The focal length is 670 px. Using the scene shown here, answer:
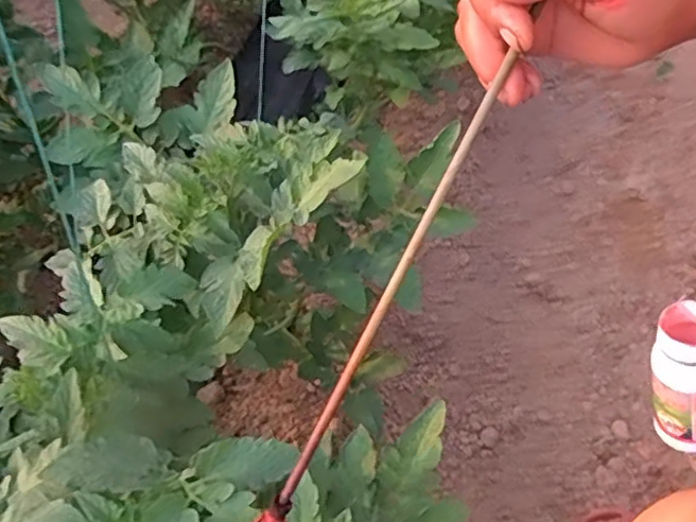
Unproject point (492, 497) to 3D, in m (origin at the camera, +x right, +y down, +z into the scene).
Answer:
(0.239, 0.383, 1.092)

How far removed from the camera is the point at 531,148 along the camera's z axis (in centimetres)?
153.9

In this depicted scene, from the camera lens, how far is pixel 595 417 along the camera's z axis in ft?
3.930

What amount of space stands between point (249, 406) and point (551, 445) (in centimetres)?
52.4

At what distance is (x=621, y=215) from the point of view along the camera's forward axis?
1.502 metres

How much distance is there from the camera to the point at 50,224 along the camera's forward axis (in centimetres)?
121.2

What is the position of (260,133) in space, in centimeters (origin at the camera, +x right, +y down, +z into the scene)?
(-9.9, -14.9, 77.2)

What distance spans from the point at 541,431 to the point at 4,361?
2.829 ft

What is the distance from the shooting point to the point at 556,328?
1.305m

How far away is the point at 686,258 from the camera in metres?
1.404

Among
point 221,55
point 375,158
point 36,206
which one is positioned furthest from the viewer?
point 221,55

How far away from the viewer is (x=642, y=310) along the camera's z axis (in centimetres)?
134.2

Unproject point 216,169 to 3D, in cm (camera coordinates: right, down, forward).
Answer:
(-13.4, -9.7, 70.4)

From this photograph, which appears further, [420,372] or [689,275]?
[689,275]

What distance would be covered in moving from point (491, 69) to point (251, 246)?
384 millimetres

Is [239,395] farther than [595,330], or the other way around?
[595,330]

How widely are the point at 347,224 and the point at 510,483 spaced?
21.66 inches

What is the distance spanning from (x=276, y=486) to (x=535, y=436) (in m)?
0.791

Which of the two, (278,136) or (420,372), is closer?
(278,136)

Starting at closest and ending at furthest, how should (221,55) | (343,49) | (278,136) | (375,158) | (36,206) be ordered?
(278,136), (375,158), (343,49), (36,206), (221,55)

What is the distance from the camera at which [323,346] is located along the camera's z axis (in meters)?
0.983

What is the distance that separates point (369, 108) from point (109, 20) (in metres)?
1.097

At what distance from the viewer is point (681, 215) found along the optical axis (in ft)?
4.866
